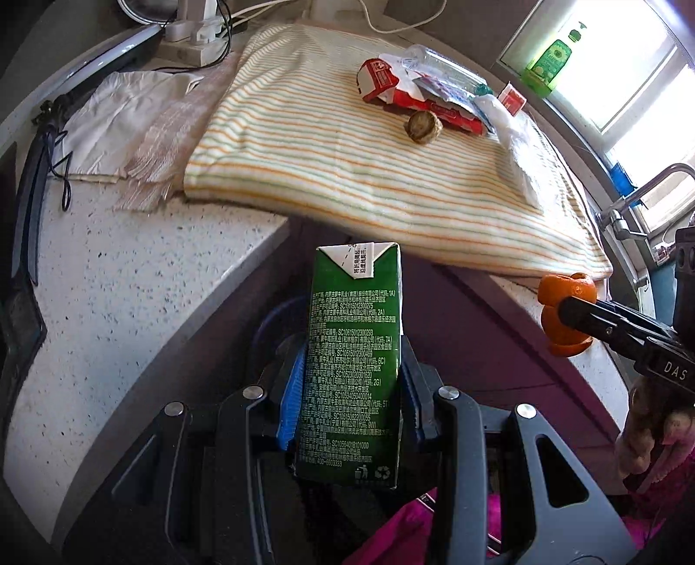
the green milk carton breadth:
1.4 in.
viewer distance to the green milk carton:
3.9 in.
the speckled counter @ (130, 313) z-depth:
4.9 in.
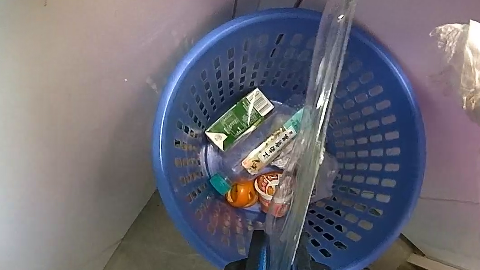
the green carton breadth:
1.6 in.
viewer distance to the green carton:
14.6 in.
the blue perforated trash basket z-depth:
12.6 in.
